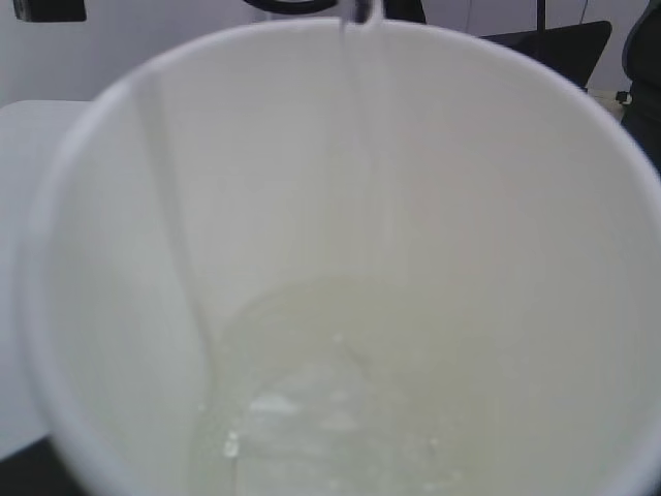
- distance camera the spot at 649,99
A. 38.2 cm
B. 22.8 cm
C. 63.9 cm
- A
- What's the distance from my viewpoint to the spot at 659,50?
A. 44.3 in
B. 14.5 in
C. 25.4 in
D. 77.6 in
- B
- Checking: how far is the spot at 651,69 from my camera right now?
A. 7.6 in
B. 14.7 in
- B
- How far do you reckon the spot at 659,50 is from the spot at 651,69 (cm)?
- 1.4 cm
